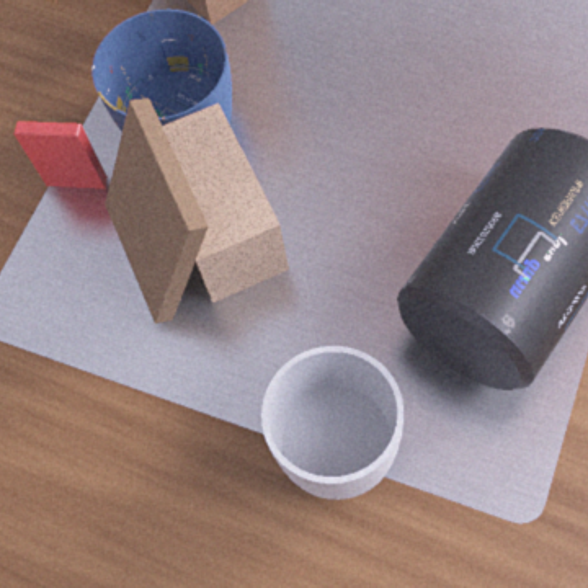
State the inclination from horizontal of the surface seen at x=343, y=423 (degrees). Approximately 0 degrees.
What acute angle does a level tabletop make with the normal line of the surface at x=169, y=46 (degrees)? Approximately 7 degrees.
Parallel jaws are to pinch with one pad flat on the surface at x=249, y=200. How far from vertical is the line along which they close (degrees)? Approximately 0 degrees.
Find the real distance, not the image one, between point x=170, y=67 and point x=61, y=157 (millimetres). Approximately 92mm.
